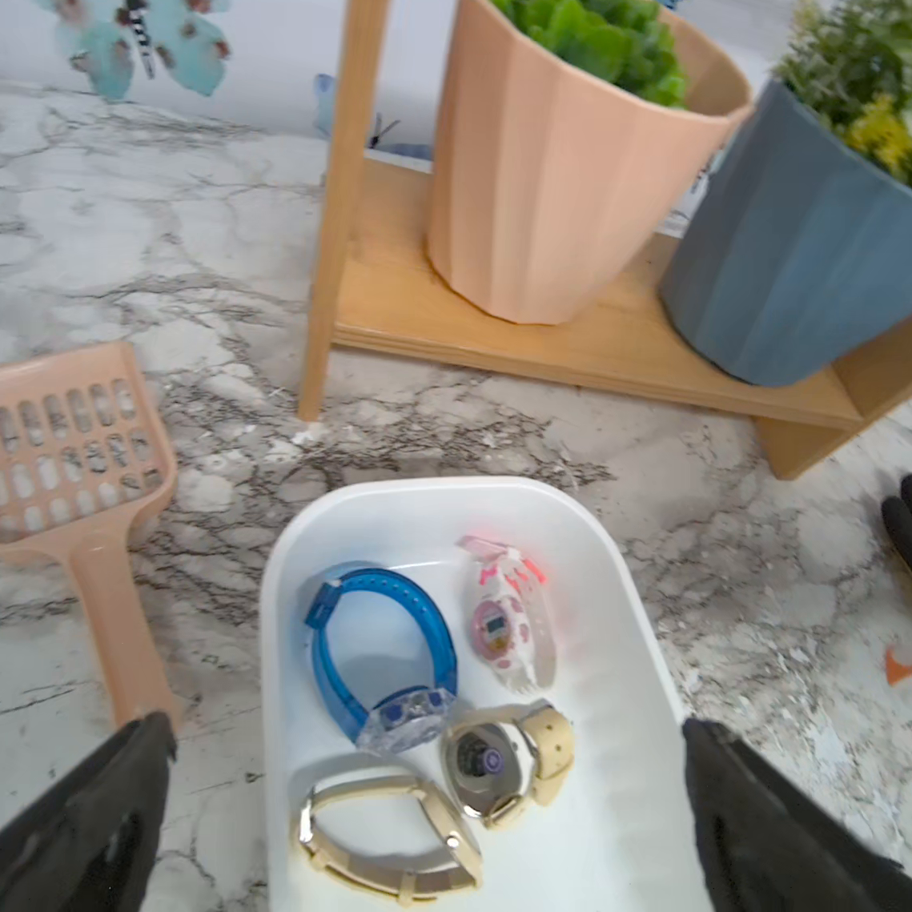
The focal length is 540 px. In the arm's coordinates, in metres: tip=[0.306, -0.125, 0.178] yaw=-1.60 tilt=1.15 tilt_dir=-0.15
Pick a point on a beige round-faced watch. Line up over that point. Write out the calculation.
Beige round-faced watch: pixel (363, 873)
Going straight down, the gripper lands at: (315, 826)
Error right in the image: about 0.019 m
Error up in the image: about -0.014 m
Image right, in the arm's axes = (cos(yaw), sin(yaw)) = (cos(-1.60), sin(-1.60)) = (-0.029, -1.000)
Image up, in the arm's axes = (-sin(yaw), cos(yaw)) = (1.000, -0.029)
Move = error right * image right + error up * image up = 0.019 * (-0.029, -1.000) + (-0.014) * (1.000, -0.029) = (-0.015, -0.019) m
Target = tip + move = (0.306, -0.125) + (-0.015, -0.019) = (0.291, -0.144) m
Length of the move = sqrt((-0.015)^2 + (-0.019)^2) = 0.024 m
Lined up before the move (within 0.02 m)? 0.024 >= 0.02, so no
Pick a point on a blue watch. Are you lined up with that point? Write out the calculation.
Blue watch: pixel (407, 720)
Going straight down, the gripper lands at: (315, 826)
Error right in the image: about 0.029 m
Error up in the image: about 0.031 m
Image right, in the arm's axes = (cos(yaw), sin(yaw)) = (cos(-1.60), sin(-1.60)) = (-0.029, -1.000)
Image up, in the arm's axes = (-sin(yaw), cos(yaw)) = (1.000, -0.029)
Move = error right * image right + error up * image up = 0.029 * (-0.029, -1.000) + 0.031 * (1.000, -0.029) = (0.030, -0.030) m
Target = tip + move = (0.306, -0.125) + (0.030, -0.030) = (0.336, -0.155) m
Length of the move = sqrt(0.030^2 + (-0.030)^2) = 0.042 m
Lined up (within 0.02 m)? 0.042 >= 0.02, so no
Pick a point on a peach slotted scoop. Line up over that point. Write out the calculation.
Peach slotted scoop: pixel (54, 443)
Going straight down, the gripper lands at: (315, 826)
Error right in the image: about -0.151 m
Error up in the image: about 0.149 m
Image right, in the arm's axes = (cos(yaw), sin(yaw)) = (cos(-1.60), sin(-1.60)) = (-0.029, -1.000)
Image up, in the arm's axes = (-sin(yaw), cos(yaw)) = (1.000, -0.029)
Move = error right * image right + error up * image up = -0.151 * (-0.029, -1.000) + 0.149 * (1.000, -0.029) = (0.153, 0.147) m
Target = tip + move = (0.306, -0.125) + (0.153, 0.147) = (0.459, 0.022) m
Length of the move = sqrt(0.153^2 + 0.147^2) = 0.212 m
Lined up before the move (within 0.02 m)? 0.212 >= 0.02, so no
